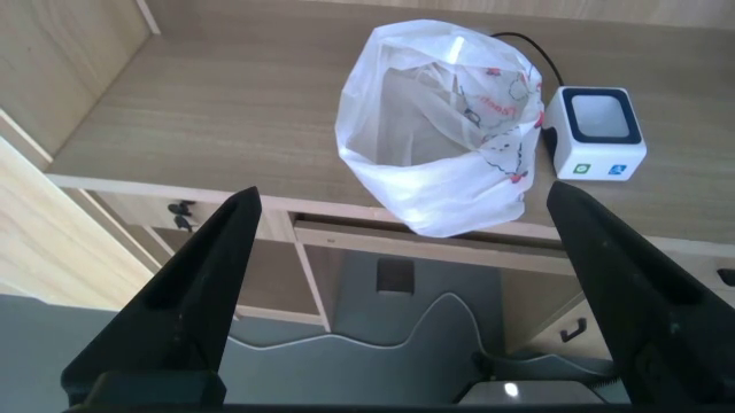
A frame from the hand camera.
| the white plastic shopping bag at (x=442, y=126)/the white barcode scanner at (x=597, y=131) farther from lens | white plastic shopping bag |
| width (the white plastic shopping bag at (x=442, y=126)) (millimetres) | 249 |
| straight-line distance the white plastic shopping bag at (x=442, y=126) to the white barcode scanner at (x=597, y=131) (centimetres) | 19.4 |
